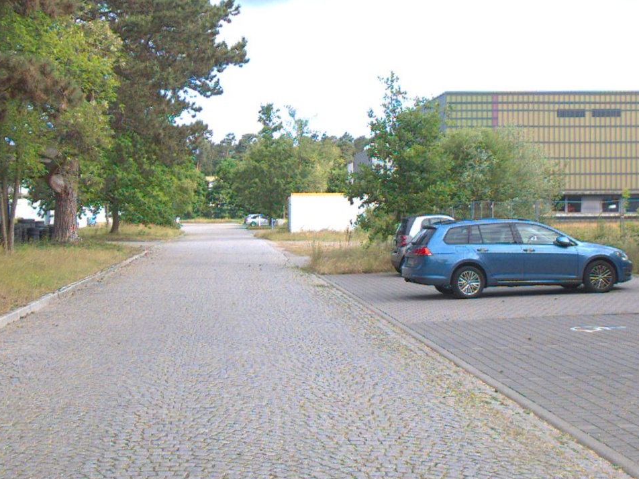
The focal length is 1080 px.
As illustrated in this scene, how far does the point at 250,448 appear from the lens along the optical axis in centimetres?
741

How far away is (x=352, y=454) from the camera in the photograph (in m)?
7.25

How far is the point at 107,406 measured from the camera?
29.4 ft

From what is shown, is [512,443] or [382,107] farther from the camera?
[382,107]

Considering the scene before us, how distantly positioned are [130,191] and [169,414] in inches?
2350

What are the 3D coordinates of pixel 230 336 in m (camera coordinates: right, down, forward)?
(-1.17, 1.22, 14.31)

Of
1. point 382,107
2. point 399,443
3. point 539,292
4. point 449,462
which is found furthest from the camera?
point 382,107

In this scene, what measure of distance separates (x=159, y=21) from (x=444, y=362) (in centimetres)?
2486

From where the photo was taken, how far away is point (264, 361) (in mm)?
11779

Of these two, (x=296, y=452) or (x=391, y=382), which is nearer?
(x=296, y=452)

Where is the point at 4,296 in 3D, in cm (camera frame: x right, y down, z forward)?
(-561, 97, 1897)

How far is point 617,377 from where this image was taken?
11292 mm

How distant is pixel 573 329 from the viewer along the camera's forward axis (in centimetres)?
1568

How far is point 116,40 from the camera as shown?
3363 cm

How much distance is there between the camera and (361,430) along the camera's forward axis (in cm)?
815

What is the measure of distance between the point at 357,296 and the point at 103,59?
46.6 feet

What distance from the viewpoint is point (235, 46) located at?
150 ft

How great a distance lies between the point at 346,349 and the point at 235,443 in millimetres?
5886

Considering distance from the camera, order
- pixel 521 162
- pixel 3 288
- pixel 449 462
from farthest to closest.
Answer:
pixel 521 162 → pixel 3 288 → pixel 449 462

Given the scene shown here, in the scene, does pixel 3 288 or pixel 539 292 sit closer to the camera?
pixel 3 288

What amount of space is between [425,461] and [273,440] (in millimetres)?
1099

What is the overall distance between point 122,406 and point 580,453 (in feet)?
11.9

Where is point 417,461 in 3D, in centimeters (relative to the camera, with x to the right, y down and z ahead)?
(63, 138, 718)
